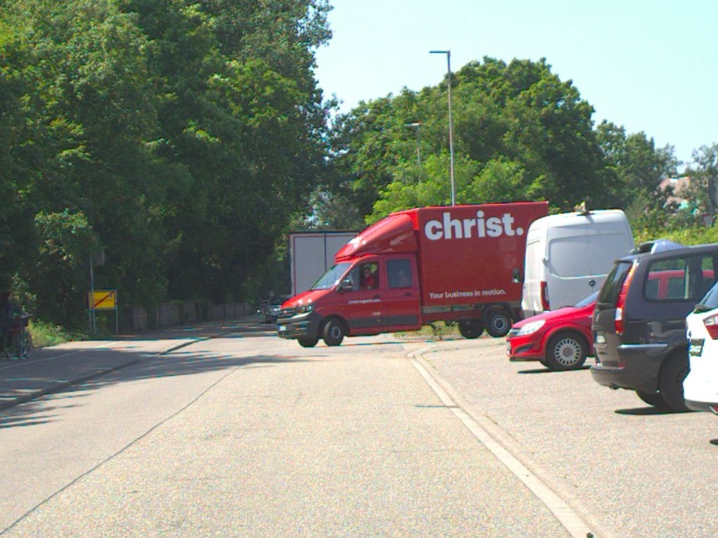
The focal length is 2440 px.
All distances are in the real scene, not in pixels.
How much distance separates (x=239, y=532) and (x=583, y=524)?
2057 millimetres

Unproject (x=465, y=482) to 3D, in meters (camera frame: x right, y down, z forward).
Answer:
(0.77, 1.55, 17.82)

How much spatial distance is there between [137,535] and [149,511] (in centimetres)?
155

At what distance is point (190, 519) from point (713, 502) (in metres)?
3.29

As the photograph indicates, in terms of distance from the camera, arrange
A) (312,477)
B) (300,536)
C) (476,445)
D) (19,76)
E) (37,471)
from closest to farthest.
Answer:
(300,536)
(312,477)
(37,471)
(476,445)
(19,76)

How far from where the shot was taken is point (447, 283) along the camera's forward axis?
6185 centimetres

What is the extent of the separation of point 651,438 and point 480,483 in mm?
3996

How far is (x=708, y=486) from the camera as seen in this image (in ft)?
53.7

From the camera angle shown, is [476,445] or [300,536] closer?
[300,536]

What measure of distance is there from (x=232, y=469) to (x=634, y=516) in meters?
5.51

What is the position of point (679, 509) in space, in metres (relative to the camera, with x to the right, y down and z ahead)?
(1.97, 1.47, 14.99)

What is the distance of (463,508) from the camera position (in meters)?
15.8

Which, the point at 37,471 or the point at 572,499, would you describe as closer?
the point at 572,499

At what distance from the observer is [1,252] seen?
5812 centimetres

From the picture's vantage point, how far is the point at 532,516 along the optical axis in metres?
15.2

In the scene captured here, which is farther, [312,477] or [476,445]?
[476,445]

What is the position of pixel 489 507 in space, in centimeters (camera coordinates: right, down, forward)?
(85, 153, 1585)

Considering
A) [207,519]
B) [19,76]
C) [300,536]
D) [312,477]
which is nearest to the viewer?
[300,536]

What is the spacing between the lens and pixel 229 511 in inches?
623

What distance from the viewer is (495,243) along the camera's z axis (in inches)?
2449

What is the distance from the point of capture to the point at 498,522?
48.7ft

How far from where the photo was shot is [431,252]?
6186 centimetres

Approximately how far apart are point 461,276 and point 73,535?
155 feet
